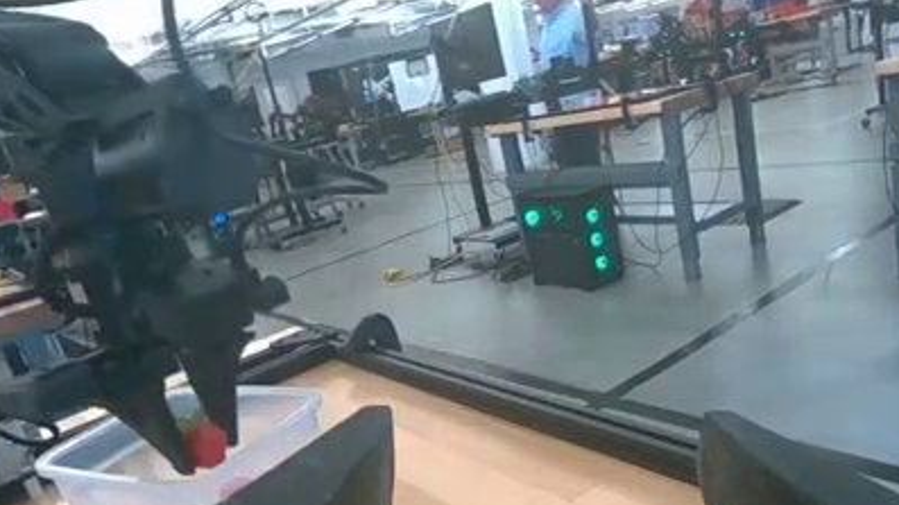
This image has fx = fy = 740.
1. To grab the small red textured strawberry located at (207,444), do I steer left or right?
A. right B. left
B. left
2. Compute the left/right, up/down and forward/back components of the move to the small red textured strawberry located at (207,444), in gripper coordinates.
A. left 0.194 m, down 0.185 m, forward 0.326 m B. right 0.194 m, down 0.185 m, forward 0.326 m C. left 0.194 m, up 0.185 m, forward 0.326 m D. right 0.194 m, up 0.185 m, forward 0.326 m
A. left 0.194 m, down 0.185 m, forward 0.326 m
